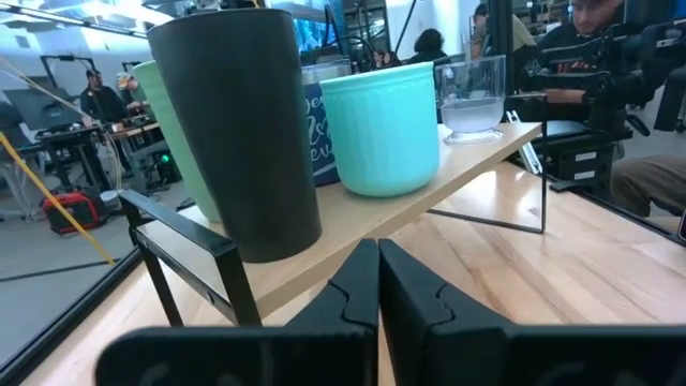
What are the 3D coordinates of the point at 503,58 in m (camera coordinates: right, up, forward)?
(0.163, 0.143, 0.357)

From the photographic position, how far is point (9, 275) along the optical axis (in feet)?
9.777

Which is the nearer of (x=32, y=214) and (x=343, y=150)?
(x=343, y=150)

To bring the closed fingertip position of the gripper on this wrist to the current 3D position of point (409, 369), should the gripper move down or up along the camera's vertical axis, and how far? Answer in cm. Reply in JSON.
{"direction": "down", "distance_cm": 1.7}

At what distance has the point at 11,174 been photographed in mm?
4298

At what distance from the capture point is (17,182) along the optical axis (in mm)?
4326

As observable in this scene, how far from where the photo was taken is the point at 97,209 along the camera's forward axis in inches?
153.71

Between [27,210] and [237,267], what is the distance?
584.5 centimetres

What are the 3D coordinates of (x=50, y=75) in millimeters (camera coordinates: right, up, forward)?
(-3721, 1527, 4329)

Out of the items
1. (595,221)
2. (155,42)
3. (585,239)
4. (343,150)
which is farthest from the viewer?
(595,221)

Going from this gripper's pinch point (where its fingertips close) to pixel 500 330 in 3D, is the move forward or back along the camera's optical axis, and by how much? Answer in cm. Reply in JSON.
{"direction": "back", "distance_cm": 7.1}

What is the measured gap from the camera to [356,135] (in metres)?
0.244

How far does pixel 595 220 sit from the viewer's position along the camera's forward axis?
0.465 metres

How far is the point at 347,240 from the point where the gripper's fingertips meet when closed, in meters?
0.103

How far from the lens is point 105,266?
285.0 centimetres

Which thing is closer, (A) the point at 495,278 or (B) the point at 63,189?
(A) the point at 495,278

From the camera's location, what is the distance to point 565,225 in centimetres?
46.6

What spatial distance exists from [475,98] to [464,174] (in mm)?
111

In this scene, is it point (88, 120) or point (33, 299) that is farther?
point (88, 120)

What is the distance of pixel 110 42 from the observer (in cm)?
494.5

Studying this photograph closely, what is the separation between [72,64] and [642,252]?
6015 mm

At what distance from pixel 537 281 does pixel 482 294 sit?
0.062 m

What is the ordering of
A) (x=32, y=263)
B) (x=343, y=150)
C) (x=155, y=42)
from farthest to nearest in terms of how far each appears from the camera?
1. (x=32, y=263)
2. (x=343, y=150)
3. (x=155, y=42)

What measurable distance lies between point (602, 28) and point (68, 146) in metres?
5.342

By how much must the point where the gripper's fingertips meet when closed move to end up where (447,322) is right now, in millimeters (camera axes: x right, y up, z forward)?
(7, -2, -51)

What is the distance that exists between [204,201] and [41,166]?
548.5 cm

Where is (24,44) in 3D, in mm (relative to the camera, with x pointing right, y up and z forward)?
(-3860, 1825, 4129)
